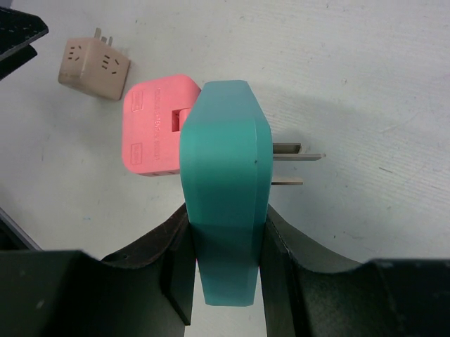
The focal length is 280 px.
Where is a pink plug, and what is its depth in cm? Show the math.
Position in the image: (155, 126)
Edge pixels: (141, 174), (167, 76)
Size in the image = sqrt((167 - 141)**2 + (174 - 76)**2) = 101 px
True size ~ 6.6 cm
Distance from the camera = focal length * true size / size in the image = 280 * 6.6 / 101 = 18.3 cm
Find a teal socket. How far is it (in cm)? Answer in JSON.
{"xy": [225, 190], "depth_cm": 9.5}
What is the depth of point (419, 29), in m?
0.214
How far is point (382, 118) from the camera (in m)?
0.219
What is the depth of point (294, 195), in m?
0.244
